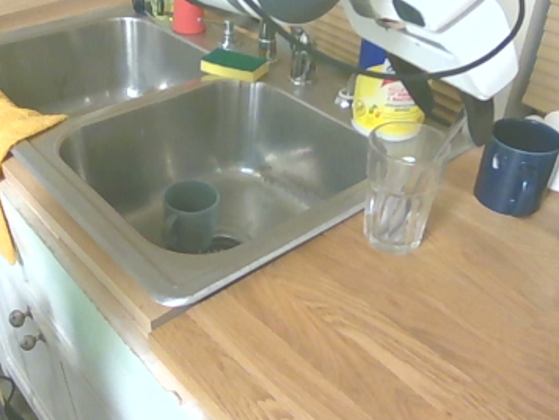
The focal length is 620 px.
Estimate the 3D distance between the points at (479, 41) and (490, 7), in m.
0.03
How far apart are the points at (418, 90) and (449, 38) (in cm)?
18.4
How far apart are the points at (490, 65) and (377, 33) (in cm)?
14.5
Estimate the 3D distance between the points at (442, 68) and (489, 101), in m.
0.06
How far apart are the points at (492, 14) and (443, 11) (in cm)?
4.1
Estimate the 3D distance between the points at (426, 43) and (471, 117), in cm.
8.7
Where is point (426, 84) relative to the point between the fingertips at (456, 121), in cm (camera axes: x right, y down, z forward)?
-2.6, -4.1, 1.3
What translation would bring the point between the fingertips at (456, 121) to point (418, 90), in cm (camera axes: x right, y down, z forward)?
-3.4, -3.4, 1.3
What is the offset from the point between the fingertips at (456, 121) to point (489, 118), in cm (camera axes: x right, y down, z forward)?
0.9, 0.5, -6.0
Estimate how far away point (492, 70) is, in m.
0.47
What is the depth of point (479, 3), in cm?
45.6
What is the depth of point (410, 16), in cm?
46.8
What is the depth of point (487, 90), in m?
0.48
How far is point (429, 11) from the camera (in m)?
0.44
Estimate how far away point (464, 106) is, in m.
0.55
